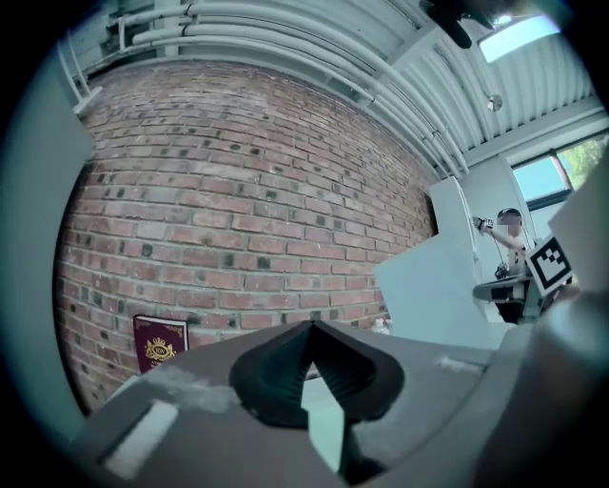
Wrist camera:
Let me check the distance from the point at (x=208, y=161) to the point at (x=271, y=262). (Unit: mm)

About 413 millimetres.

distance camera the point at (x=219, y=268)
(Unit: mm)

About 365 millimetres.

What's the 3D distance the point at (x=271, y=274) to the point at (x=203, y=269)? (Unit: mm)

About 200 millimetres.

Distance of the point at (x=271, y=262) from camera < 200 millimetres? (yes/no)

No.

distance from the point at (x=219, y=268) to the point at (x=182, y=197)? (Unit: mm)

About 253 millimetres.

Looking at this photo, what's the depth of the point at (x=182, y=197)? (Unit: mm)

About 343 millimetres.

